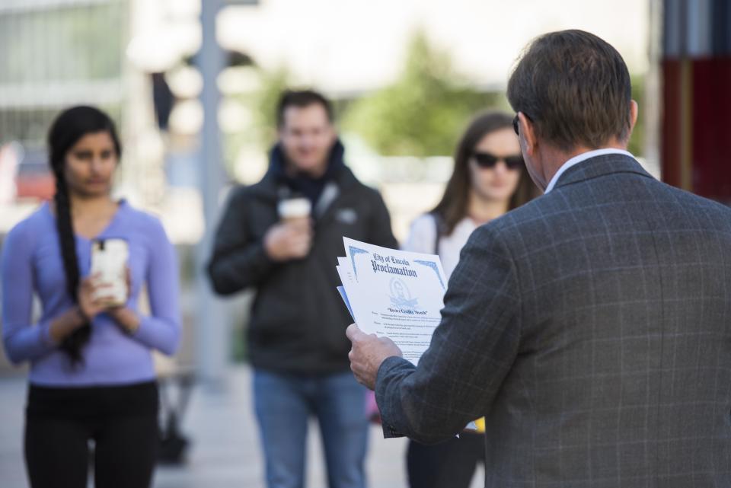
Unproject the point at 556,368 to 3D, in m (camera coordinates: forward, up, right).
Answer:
(4.07, -0.24, 0.37)

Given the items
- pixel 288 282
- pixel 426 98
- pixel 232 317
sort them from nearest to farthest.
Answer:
1. pixel 288 282
2. pixel 232 317
3. pixel 426 98

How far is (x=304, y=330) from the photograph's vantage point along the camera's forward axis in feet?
28.4

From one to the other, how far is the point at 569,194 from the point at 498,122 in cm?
382

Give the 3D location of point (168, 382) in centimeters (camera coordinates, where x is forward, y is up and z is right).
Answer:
(1877, -122, -174)

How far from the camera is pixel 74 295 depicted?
718 centimetres

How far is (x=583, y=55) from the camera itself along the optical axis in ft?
13.9

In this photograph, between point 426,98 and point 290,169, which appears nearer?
point 290,169

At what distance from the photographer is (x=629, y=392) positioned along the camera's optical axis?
4102mm

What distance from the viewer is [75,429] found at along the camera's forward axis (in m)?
7.02

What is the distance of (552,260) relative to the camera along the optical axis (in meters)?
4.04

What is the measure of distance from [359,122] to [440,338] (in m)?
68.2

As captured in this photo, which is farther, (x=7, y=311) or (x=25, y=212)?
(x=25, y=212)

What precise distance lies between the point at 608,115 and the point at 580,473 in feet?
2.35

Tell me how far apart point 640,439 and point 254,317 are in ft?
16.1

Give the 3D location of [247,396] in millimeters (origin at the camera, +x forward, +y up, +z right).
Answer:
(18297, -1311, -1013)

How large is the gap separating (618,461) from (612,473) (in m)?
0.03

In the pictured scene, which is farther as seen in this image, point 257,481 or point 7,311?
point 257,481

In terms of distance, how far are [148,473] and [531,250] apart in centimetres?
341

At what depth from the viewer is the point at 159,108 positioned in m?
37.4

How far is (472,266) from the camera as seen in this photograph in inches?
162

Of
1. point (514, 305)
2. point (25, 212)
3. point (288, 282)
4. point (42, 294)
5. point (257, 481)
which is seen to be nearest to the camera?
point (514, 305)

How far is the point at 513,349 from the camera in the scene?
4082 millimetres
